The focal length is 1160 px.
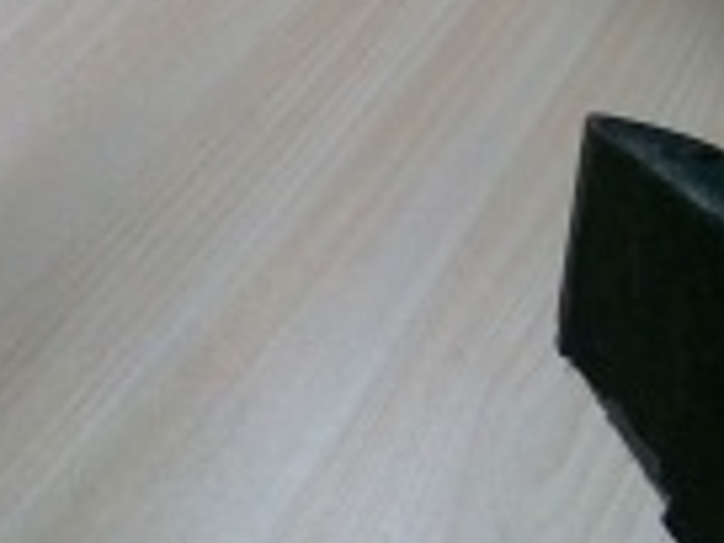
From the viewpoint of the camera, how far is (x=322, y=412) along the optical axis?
0.213m

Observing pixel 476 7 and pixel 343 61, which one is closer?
pixel 343 61

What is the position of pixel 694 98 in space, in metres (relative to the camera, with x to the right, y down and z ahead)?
(0.081, -0.044, 0.299)

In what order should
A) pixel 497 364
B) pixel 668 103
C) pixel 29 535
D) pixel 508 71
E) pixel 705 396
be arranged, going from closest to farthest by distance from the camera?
pixel 705 396
pixel 29 535
pixel 497 364
pixel 508 71
pixel 668 103

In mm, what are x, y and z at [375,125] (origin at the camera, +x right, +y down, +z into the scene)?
(2, -31, 244)

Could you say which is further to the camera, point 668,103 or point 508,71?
point 668,103

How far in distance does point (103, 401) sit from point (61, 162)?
0.145 feet

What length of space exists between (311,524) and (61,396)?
0.158ft

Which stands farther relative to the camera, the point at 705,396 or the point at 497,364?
the point at 497,364

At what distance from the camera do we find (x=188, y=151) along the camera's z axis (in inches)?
8.59

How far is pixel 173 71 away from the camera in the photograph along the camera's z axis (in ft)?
0.730

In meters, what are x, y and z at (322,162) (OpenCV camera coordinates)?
(-0.009, -0.022, 0.233)

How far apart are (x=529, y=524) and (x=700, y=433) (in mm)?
143

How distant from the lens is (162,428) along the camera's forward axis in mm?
196

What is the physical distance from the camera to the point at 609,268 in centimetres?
9.9

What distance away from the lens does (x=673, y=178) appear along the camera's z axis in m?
0.091

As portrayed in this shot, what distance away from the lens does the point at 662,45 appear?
301mm

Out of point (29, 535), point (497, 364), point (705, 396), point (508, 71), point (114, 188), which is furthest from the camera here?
point (508, 71)

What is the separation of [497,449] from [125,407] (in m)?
0.074

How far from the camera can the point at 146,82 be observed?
0.718 ft

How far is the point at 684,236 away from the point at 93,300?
12.9 cm

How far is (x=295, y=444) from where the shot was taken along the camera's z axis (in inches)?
8.18

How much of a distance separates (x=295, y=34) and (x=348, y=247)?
48 mm
